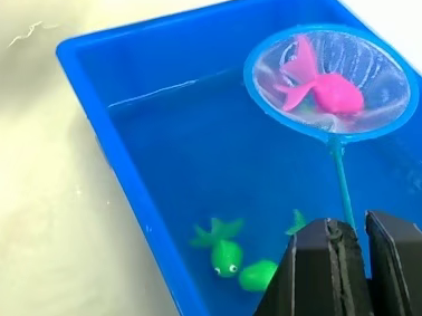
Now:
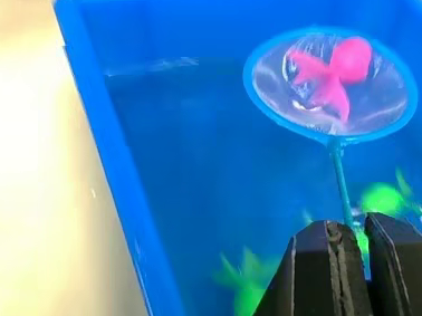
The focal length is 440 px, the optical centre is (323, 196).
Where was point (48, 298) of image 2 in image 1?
[82, 284]
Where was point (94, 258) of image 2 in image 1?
[112, 250]
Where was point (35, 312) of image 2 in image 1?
[73, 295]
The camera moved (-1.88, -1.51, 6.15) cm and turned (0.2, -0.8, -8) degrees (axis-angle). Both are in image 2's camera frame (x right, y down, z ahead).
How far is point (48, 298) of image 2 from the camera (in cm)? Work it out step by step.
Same point in image 1: (82, 284)
Lens distortion: small
Corrected for the turn = (82, 284) rotated by (-0.2, 0.8, 8) degrees = (80, 251)
Parallax in y = 251 - 298 = -47 px
Pixels from centre = 251 - 196 = 55 px
Depth = (focal length * move down - pixels from centre * move ahead) / parallax = (440 * (-1.51) - 55 * 6.15) / (-47) = (-664.4 - 338.25) / (-47) = -1002.65 / (-47) = 21.3 cm
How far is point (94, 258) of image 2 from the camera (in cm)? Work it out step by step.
Same point in image 1: (112, 250)
Lens distortion: small
Corrected for the turn = (112, 250) rotated by (-0.2, 0.8, 8) degrees = (114, 222)
Parallax in y = 222 - 258 = -36 px
Pixels from centre = 222 - 196 = 26 px
Depth = (focal length * move down - pixels from centre * move ahead) / parallax = (440 * (-1.51) - 26 * 6.15) / (-36) = (-664.4 - 159.9) / (-36) = -824.3 / (-36) = 22.9 cm
